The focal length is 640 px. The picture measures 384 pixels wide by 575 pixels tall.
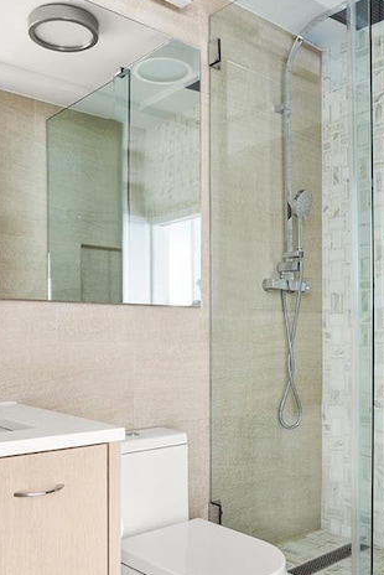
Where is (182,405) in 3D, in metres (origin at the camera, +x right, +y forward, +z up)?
(-0.04, 2.40, -0.45)

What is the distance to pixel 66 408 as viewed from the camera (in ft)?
6.81

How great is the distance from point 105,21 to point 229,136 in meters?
0.60

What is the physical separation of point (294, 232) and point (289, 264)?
0.11 meters

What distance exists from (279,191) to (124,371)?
0.84 metres

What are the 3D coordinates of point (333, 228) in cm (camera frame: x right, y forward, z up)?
(45, 207, 18)

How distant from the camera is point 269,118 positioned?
2362mm

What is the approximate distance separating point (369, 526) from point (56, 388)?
41.7 inches

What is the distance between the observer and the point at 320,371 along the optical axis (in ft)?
6.95

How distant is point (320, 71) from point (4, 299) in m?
1.26

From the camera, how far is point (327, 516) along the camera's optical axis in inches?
81.1

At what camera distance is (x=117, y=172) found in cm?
227

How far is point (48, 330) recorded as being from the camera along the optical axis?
6.73ft

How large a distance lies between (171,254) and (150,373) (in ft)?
1.48

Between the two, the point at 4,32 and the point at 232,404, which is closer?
the point at 4,32

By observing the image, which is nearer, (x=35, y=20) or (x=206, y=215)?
(x=35, y=20)

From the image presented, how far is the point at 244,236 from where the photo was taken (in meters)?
2.43

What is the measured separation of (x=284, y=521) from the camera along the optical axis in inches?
87.6

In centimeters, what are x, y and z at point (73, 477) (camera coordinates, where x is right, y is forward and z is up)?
(-26, 140, -42)

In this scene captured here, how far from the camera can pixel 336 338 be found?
2.05 m
